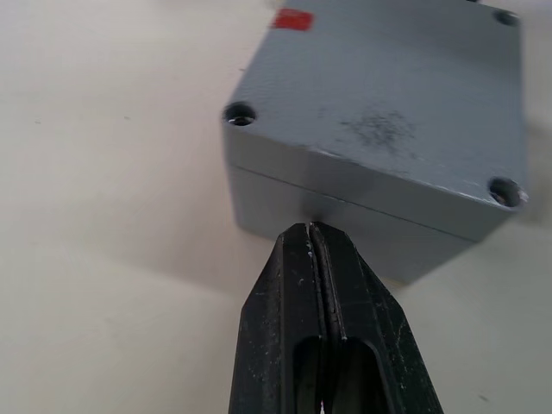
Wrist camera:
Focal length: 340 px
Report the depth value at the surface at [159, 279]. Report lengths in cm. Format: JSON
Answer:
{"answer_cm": 12.0}
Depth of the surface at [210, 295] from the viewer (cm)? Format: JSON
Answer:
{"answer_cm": 11.8}
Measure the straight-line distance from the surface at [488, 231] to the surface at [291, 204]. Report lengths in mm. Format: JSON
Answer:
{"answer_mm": 48}
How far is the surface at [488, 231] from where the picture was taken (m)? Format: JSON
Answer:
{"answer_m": 0.079}
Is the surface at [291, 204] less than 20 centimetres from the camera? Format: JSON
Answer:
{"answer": true}
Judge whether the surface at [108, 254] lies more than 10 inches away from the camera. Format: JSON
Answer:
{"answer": false}
